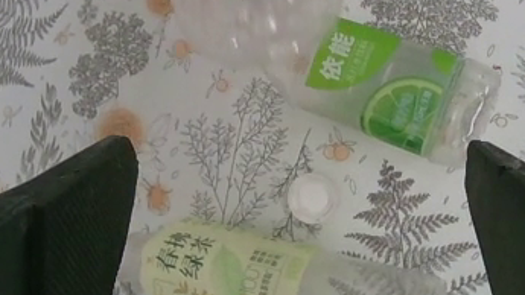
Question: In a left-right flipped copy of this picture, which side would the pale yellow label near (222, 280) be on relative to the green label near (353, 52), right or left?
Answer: right

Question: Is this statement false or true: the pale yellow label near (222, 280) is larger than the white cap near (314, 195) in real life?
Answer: true

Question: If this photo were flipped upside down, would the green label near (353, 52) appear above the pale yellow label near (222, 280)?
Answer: no

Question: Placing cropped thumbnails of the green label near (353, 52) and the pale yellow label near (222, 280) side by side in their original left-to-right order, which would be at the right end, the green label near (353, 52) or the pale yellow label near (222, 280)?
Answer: the green label

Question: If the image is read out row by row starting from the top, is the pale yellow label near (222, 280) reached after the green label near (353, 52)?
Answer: yes

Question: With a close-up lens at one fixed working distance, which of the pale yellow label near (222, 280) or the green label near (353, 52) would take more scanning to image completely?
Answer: the pale yellow label

